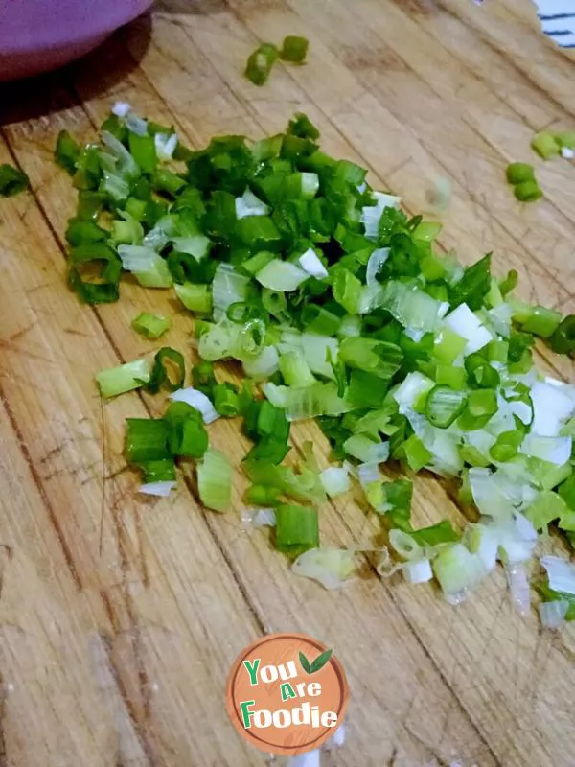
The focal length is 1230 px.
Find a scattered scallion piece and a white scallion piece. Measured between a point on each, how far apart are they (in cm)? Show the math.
Scattered scallion piece: pixel (215, 480), depth ≈ 25.9 cm
White scallion piece: pixel (326, 566), depth ≈ 25.3 cm
Offset in the image plane ≈ 2.9 cm
Depth offset = 25.9 − 25.3 = 0.6 cm
Total distance = √(offset in the image plane² + depth offset²) = √(2.9² + 0.6²) = 3.0 cm
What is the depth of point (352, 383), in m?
0.27
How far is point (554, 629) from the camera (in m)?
0.25
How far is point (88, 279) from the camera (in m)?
0.29
